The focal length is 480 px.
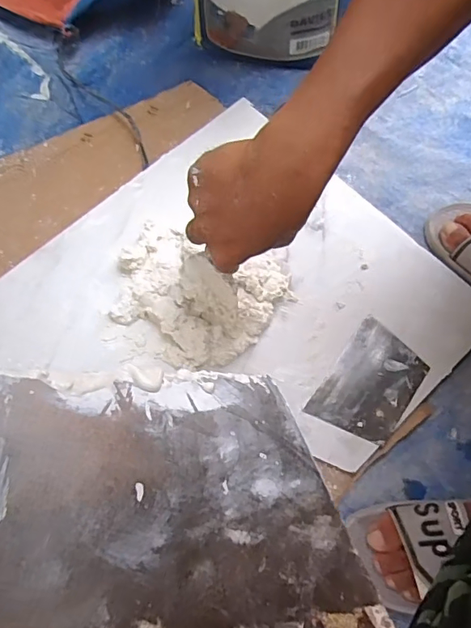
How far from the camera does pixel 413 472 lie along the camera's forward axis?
56.0 cm

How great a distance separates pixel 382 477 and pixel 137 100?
2.135ft

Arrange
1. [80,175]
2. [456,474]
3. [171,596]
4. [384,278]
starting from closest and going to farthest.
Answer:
[171,596] → [456,474] → [384,278] → [80,175]

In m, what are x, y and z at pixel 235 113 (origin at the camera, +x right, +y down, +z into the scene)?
(0.001, -0.301, 0.716)

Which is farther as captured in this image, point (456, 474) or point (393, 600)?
point (456, 474)

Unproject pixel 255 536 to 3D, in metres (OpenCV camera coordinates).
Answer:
(0.005, 0.057, 0.122)

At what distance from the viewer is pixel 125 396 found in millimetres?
133

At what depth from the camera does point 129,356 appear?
23.26 inches

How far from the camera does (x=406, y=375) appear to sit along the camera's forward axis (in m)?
0.58

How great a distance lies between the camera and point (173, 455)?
12.7 cm

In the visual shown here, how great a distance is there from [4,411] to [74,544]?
0.110 ft

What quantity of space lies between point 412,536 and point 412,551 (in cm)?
1.5

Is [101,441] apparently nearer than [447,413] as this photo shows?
Yes

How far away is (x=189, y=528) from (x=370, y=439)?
1.583 ft

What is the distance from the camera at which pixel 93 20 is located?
2.535 ft

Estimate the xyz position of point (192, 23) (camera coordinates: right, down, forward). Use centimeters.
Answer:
(-7.2, -48.7, 79.8)

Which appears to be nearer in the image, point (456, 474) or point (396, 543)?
point (396, 543)

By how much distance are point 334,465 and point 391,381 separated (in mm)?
122

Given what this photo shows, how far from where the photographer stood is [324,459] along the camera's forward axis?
0.55 meters

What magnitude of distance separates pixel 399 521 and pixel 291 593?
0.46 m

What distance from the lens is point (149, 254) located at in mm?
625

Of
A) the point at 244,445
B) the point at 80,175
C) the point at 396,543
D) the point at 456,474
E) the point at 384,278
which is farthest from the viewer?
the point at 80,175

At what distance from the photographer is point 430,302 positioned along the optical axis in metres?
0.62
